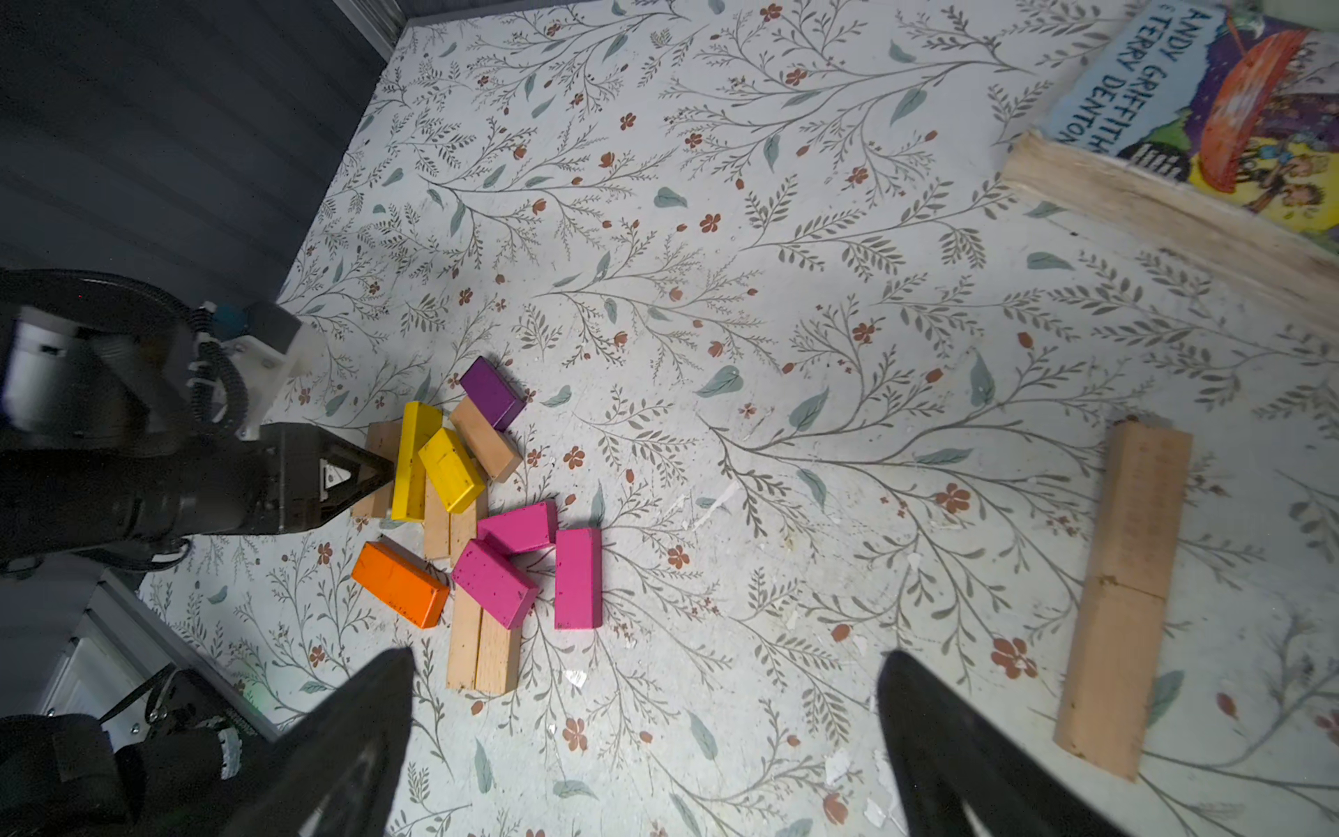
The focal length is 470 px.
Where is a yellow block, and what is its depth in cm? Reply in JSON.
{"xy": [420, 425], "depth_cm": 38.7}
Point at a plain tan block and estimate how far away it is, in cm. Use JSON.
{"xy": [485, 443], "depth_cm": 37.2}
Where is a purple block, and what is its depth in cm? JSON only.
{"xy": [490, 393], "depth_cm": 38.3}
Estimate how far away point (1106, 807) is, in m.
0.21
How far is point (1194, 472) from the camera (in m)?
0.23
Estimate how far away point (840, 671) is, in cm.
26.0
